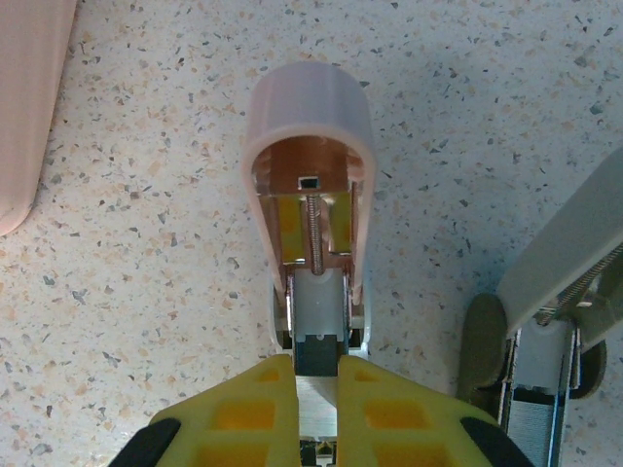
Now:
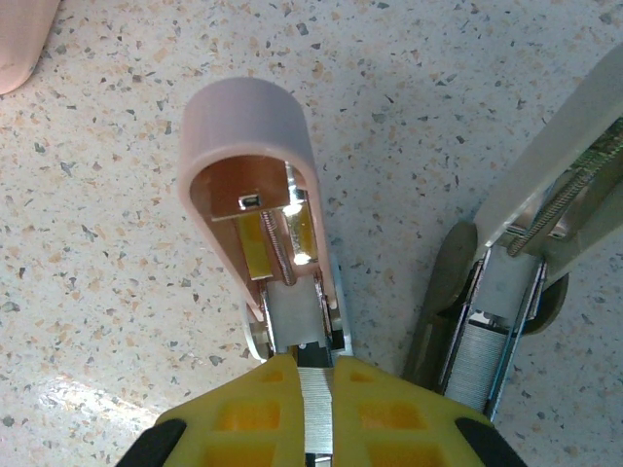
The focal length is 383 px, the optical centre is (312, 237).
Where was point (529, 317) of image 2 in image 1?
[573, 386]
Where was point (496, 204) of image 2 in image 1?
[520, 284]
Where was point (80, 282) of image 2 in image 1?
[110, 411]
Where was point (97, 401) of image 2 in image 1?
out of view
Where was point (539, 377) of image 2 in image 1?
[591, 430]
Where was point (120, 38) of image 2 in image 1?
[112, 158]
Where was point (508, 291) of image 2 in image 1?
[545, 361]
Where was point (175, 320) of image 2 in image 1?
hidden
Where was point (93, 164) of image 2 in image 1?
[105, 288]
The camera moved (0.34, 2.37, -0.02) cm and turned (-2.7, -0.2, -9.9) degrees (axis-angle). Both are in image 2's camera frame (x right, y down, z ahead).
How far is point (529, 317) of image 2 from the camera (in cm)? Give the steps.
In image 1: (573, 386)
Lens distortion: small
With the camera's turn undone = (573, 386) rotated by (2.7, 0.2, 9.9) degrees = (542, 408)
Parallax in y = 408 - 317 = 91 px
Pixels from centre = 408 - 237 = 171 px
Depth = (focal length · move down - pixels from centre · move ahead) / parallax = (383 · 2.37 - 171 · (-0.02)) / 91 = (907.71 - (-3.42)) / 91 = 911.13 / 91 = 10.0 cm
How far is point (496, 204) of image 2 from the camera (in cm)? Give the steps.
In image 1: (520, 284)
Lens distortion: small
With the camera's turn undone = (520, 284) rotated by (2.7, 0.2, 9.9) degrees = (511, 301)
Parallax in y = 301 - 204 = 97 px
Pixels from centre = 301 - 237 = 64 px
Depth = (focal length · move down - pixels from centre · move ahead) / parallax = (383 · 2.37 - 64 · (-0.02)) / 97 = (907.71 - (-1.28)) / 97 = 908.99 / 97 = 9.4 cm
